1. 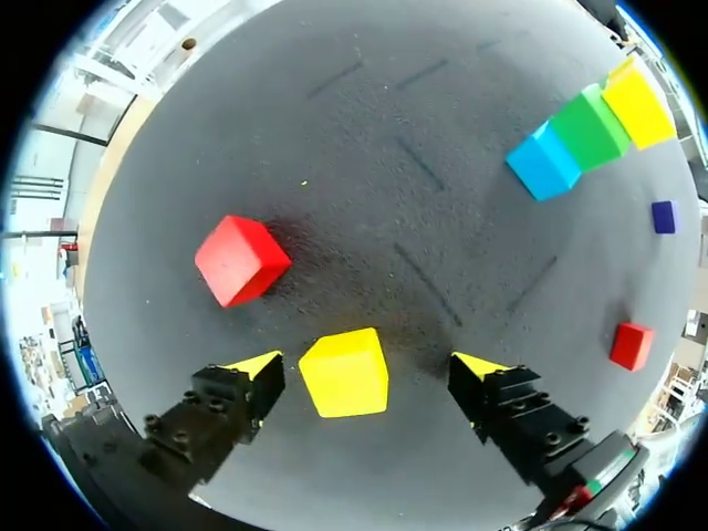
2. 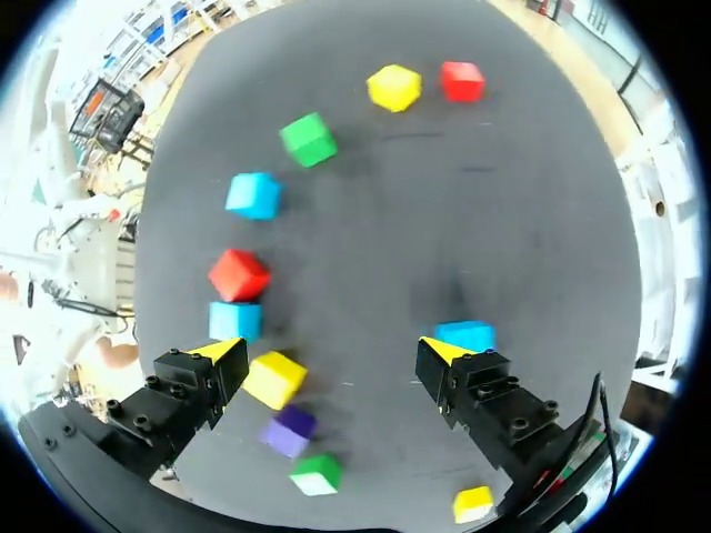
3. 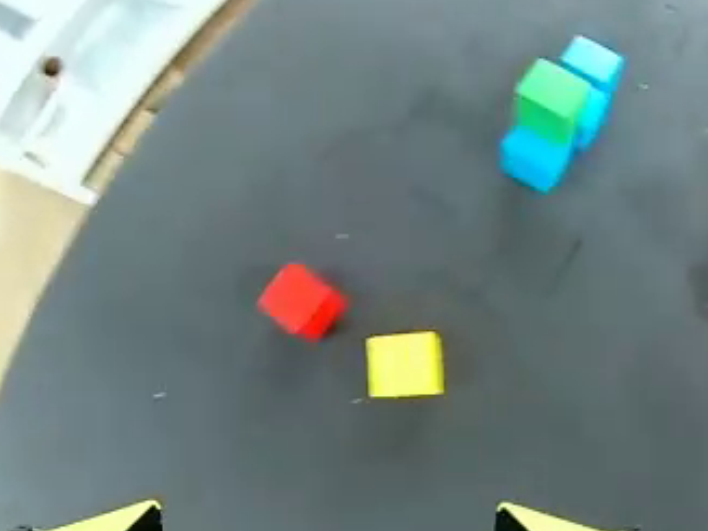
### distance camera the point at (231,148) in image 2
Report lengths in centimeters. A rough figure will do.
approximately 22 cm

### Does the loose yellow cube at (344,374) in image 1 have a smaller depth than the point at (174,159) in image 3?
yes

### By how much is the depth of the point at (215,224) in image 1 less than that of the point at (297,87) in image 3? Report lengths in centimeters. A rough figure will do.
21 cm

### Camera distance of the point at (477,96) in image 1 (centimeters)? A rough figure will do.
approximately 10 cm

